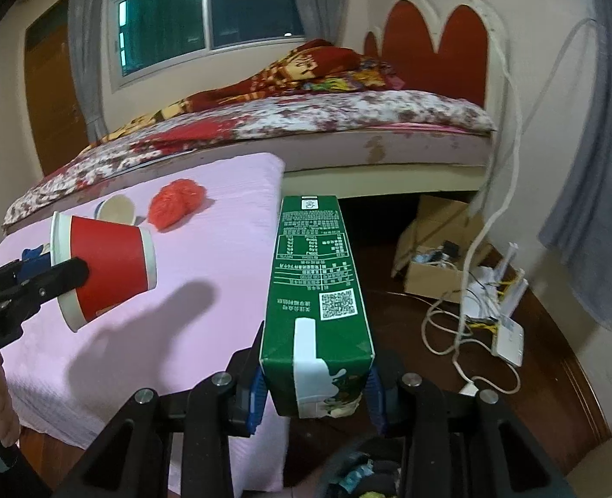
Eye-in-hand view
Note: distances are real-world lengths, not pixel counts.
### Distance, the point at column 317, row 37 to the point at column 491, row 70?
about 147.1 cm

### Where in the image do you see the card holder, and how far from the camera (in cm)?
I don't see any card holder in this image.

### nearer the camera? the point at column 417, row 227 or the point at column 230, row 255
the point at column 230, row 255

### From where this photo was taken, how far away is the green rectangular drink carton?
about 10.8 cm

